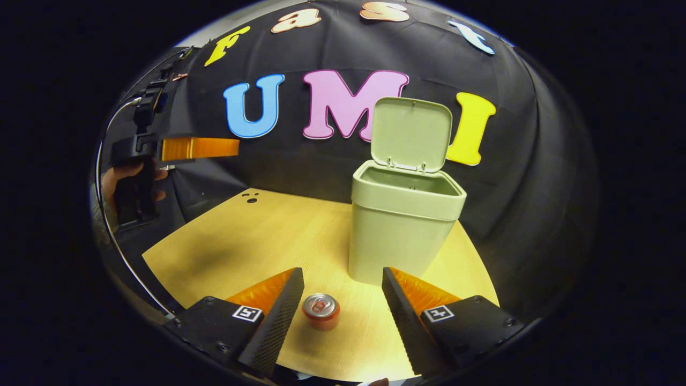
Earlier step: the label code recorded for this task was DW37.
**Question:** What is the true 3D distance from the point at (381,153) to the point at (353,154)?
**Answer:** Approximately 7.6 in.

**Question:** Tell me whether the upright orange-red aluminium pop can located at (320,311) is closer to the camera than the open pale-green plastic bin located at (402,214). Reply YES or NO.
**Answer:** YES.

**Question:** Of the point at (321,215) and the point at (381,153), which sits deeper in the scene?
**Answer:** The point at (321,215).

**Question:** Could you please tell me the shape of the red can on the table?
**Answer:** A short cylinder

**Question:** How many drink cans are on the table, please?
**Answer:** There is one drink can on the table.

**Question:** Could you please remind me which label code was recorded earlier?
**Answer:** The label code recorded earlier was DW37.

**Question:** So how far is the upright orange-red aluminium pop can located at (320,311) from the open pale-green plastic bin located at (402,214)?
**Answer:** Approximately 8.4 in.

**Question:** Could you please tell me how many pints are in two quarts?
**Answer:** Four pints

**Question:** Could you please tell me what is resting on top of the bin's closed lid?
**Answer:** The bin's lid is actually open, not closed.

